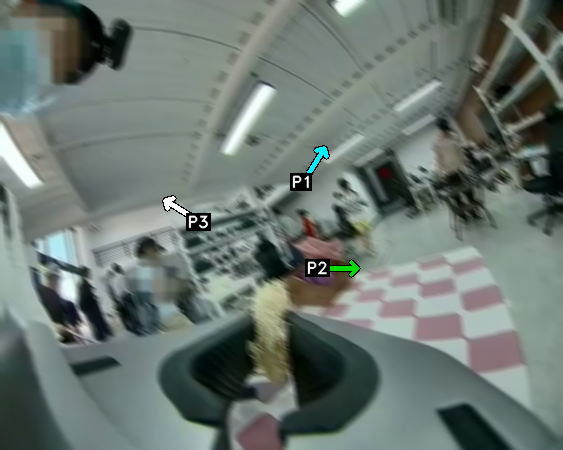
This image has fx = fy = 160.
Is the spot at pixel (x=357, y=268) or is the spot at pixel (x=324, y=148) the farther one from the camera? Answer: The spot at pixel (x=324, y=148).
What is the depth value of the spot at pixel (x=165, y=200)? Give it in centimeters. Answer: 286 centimetres.
